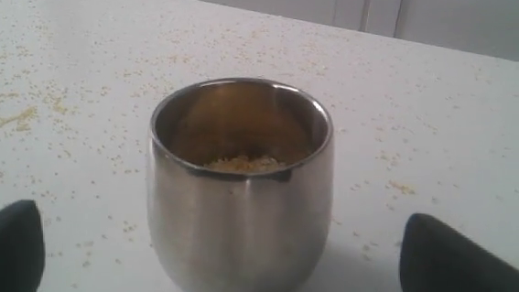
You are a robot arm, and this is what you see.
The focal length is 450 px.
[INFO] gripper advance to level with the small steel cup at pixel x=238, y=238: 2.7 cm
